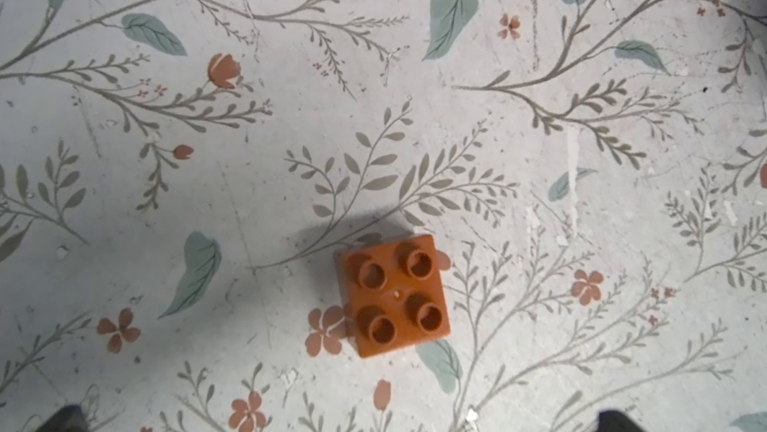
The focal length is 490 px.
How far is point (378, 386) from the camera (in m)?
0.172
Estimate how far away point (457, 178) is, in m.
0.186
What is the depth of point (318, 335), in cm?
17.0
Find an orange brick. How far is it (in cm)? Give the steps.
Location: (393, 295)
Endpoints: (343, 307), (443, 286)
Size in the image = sqrt((443 - 343)^2 + (307 - 286)^2) = 102 px
True size ≈ 3.4 cm
Depth = focal length * true size / size in the image = 490 * 3.4 / 102 = 16.3 cm
